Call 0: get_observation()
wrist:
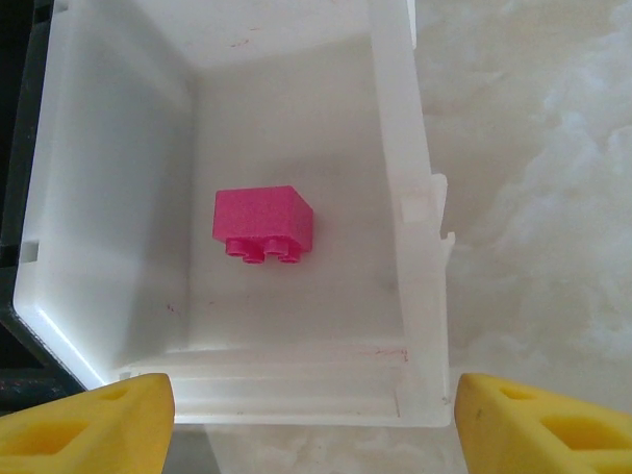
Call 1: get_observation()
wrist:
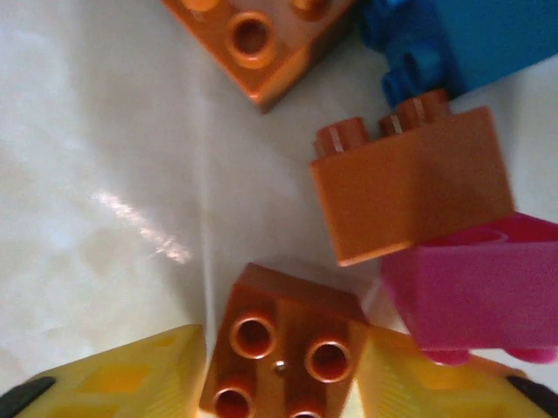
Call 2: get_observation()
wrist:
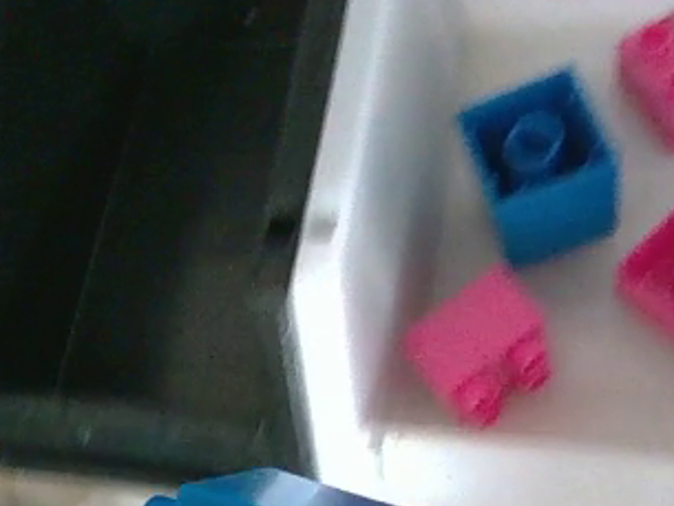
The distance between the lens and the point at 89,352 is 28 cm.
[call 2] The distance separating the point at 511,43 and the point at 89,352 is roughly 17 cm.
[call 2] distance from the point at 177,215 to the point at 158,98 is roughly 5 cm
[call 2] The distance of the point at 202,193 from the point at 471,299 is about 12 cm.
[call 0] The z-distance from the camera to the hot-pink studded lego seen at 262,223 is 15 cm.
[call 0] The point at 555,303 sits 15 cm from the camera.
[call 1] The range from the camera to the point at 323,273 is 9 cm.
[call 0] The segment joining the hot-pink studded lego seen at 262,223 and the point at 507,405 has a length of 10 cm.
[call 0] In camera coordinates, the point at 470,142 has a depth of 17 cm.
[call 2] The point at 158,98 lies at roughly 33 cm from the camera.
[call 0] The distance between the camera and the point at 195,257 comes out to 19 cm.
